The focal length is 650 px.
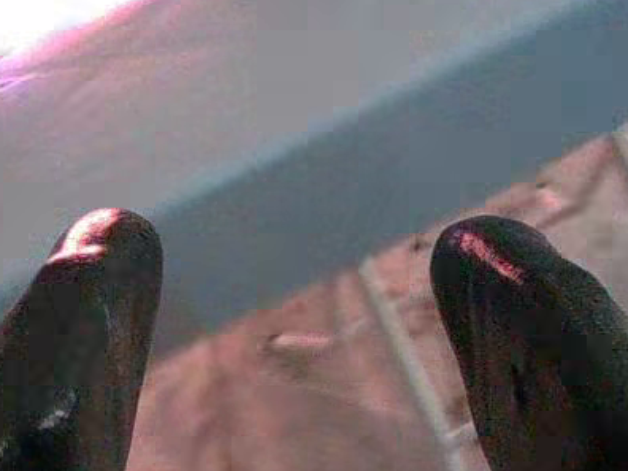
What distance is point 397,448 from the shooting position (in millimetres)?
953

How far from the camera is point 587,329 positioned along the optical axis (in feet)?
0.228

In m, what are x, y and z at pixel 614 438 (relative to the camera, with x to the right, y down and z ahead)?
(0.027, 0.019, 0.062)

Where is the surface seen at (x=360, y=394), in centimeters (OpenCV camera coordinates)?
(7.3, 25.4, 105.0)

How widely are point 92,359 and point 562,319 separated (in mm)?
50

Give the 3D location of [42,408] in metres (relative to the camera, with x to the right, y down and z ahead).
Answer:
(-0.025, 0.016, 0.058)

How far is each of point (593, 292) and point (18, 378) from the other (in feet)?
0.203

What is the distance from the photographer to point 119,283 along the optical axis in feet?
0.260

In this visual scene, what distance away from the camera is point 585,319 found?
0.232 feet

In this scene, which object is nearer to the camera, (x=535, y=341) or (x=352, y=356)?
(x=535, y=341)

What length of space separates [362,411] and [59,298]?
3.255ft

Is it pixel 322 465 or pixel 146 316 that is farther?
pixel 322 465

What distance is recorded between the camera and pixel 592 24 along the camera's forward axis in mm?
163

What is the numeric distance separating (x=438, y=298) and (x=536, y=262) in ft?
0.115

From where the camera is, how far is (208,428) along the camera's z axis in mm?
1088

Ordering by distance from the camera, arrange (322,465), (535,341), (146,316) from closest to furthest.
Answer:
(535,341), (146,316), (322,465)

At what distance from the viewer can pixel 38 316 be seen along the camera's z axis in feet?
0.224

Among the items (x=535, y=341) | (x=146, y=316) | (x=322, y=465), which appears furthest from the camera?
(x=322, y=465)

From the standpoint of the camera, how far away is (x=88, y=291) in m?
0.073

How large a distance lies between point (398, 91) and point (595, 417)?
3.97 inches

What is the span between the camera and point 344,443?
987 millimetres
